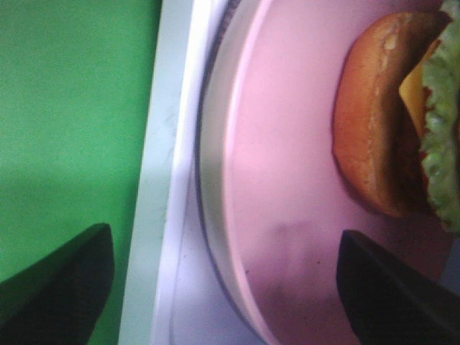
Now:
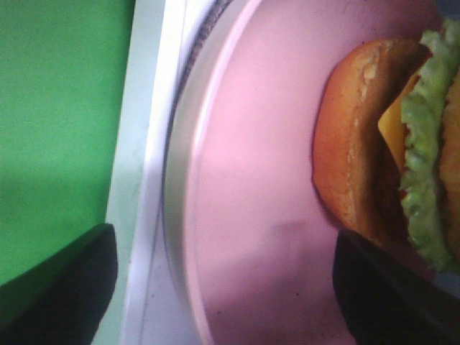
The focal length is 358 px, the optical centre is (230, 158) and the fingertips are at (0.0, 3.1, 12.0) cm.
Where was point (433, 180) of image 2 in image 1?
[451, 141]
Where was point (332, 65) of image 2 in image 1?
[352, 38]
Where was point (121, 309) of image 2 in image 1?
[156, 278]
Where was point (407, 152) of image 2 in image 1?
[428, 113]
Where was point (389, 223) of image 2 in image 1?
[408, 192]
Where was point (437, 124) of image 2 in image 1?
[457, 87]
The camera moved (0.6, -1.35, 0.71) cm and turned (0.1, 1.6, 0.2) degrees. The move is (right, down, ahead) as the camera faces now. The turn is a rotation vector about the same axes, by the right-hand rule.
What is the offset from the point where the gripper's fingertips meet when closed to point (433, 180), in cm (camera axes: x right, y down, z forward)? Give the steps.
Match in image 1: (451, 141)
Lens distortion: small
Corrected for the turn = (451, 141) rotated by (-0.1, -1.6, -0.2) degrees = (437, 141)
Shift in y = 141 - 180 = -39 px
Pixels from centre = 141 - 158 = -17 px
Depth = (focal length × move down - pixels from centre × move ahead) / shift = (358 × (-1.35) - (-17) × 0.71) / (-39) = (-483.3 - (-12.07)) / (-39) = -471.23 / (-39) = 12.1 cm
Right of the camera = (x - centre x) × depth / focal length = (433 - 230) × 12.1 / 358 = 6.9 cm
Down from the camera = (y - centre y) × depth / focal length = (180 - 158) × 12.1 / 358 = 0.7 cm
From the fingertips = (right, down, depth) - fingertips = (6.9, 0.7, 12.1) - (0.0, 3.1, 12.0) = (6.9, -2.4, 0.1) cm
If I closed now, would that point be between the fingertips? no
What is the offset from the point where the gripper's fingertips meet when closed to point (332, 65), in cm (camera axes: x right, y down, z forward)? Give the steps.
Match in image 1: (352, 38)
Lens distortion: small
Corrected for the turn = (352, 38) rotated by (-0.1, -1.6, -0.2) degrees = (340, 39)
Shift in y = 39 - 65 = -26 px
Pixels from centre = 39 - 158 = -119 px
Depth = (focal length × move down - pixels from centre × move ahead) / shift = (358 × (-1.35) - (-119) × 0.71) / (-26) = (-483.3 - (-84.49)) / (-26) = -398.81 / (-26) = 15.3 cm
Right of the camera = (x - centre x) × depth / focal length = (332 - 230) × 15.3 / 358 = 4.4 cm
Down from the camera = (y - centre y) × depth / focal length = (65 - 158) × 15.3 / 358 = -4.0 cm
From the fingertips = (right, down, depth) - fingertips = (4.4, -4.0, 15.3) - (0.0, 3.1, 12.0) = (4.4, -7.1, 3.3) cm
If I closed now, would that point be between the fingertips? no
